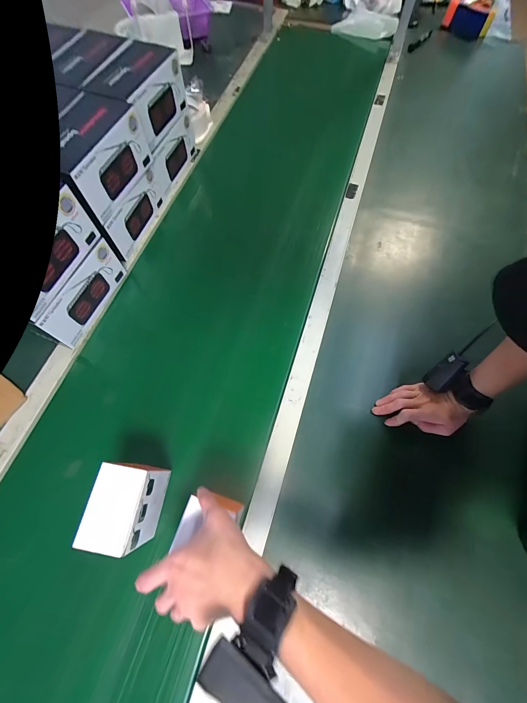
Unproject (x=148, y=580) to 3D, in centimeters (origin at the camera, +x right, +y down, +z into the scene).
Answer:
(-12.1, 24.0, 30.5)

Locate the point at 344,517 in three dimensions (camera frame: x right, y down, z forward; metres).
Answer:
(0.146, 0.301, 0.528)

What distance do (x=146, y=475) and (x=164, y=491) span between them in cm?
8.5

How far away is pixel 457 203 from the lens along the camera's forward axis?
27.65 inches

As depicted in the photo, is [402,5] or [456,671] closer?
[456,671]

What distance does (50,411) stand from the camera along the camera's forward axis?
52.4 cm

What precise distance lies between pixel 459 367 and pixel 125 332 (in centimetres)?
62.2

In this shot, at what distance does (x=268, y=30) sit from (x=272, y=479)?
1.419 metres

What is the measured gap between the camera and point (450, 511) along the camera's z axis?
1.612ft

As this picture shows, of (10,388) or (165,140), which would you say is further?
(165,140)

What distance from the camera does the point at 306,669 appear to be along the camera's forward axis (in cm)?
22.2

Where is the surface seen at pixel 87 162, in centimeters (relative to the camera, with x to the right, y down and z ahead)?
(-28.4, -30.5, 47.0)

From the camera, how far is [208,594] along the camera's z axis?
278 millimetres

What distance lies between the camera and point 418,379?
0.685m

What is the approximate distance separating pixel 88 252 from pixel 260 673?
23.61 inches

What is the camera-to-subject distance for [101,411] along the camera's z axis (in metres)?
0.567

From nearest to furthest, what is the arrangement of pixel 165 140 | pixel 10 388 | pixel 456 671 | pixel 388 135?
pixel 456 671
pixel 10 388
pixel 165 140
pixel 388 135

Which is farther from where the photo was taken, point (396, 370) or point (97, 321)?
point (396, 370)

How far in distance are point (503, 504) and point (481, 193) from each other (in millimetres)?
675

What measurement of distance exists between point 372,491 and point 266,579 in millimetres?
351

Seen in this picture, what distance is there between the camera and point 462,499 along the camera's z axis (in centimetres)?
49.0

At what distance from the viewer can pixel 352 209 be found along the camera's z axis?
692 mm

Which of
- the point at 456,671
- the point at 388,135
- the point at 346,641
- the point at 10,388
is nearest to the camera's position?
the point at 346,641
